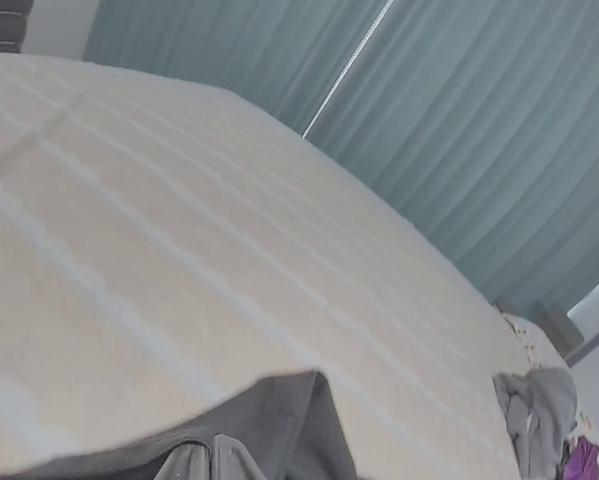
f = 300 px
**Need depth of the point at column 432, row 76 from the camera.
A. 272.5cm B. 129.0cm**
B

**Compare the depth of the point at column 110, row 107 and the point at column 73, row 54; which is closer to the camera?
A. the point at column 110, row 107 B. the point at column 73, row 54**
A

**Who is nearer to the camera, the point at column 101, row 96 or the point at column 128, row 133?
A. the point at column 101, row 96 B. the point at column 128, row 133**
B

